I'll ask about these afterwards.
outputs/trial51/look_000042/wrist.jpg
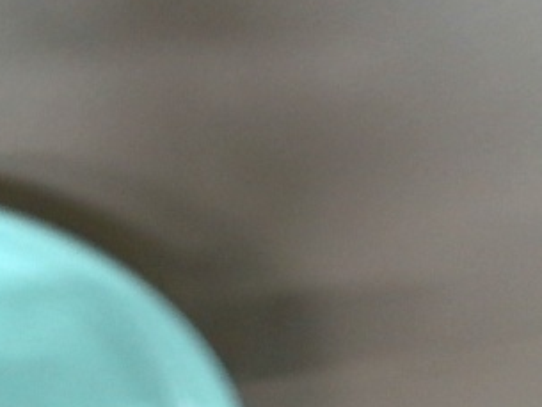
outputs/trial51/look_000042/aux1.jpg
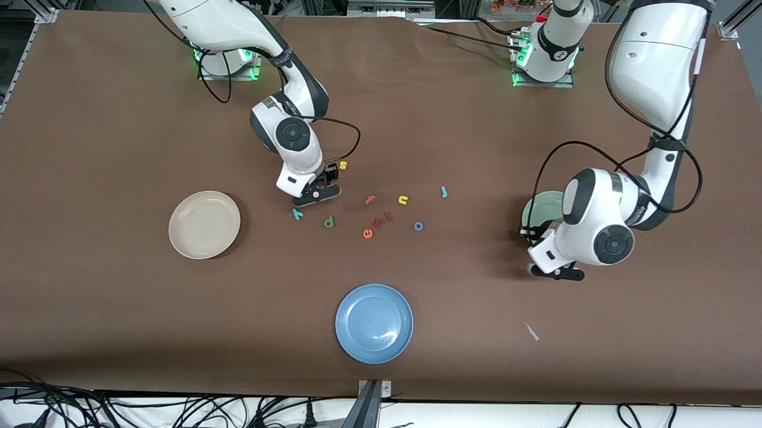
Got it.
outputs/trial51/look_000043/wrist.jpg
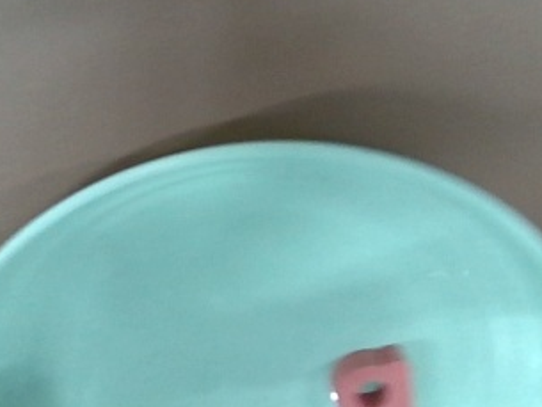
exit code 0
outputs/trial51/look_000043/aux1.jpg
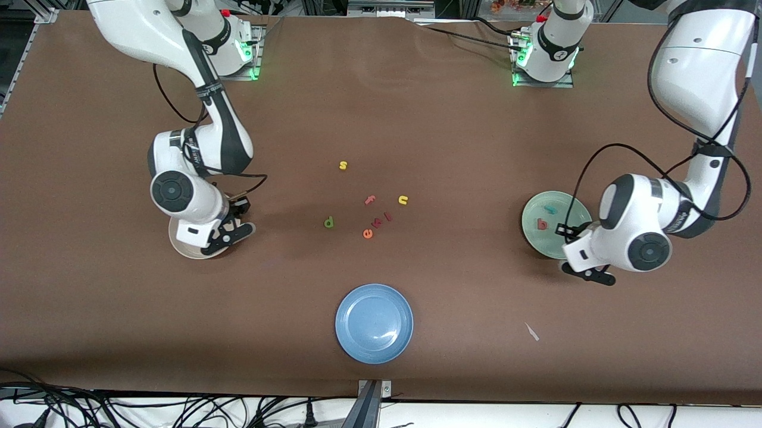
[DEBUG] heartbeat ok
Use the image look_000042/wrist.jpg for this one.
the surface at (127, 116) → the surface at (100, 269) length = 0.042 metres
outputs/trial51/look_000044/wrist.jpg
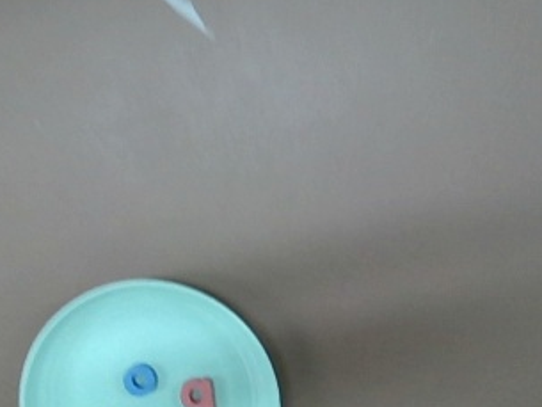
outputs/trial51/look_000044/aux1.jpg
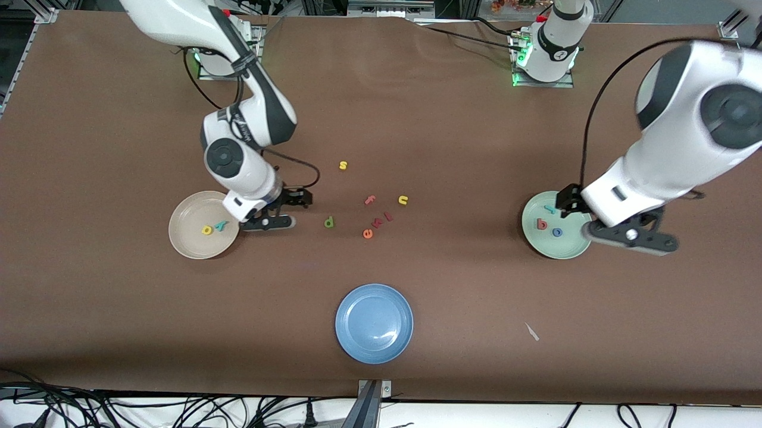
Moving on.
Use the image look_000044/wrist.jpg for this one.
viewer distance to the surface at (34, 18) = 0.510 metres
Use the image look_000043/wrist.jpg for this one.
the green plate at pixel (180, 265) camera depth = 0.190 metres
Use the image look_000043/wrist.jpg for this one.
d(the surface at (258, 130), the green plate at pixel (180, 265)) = 0.043 metres
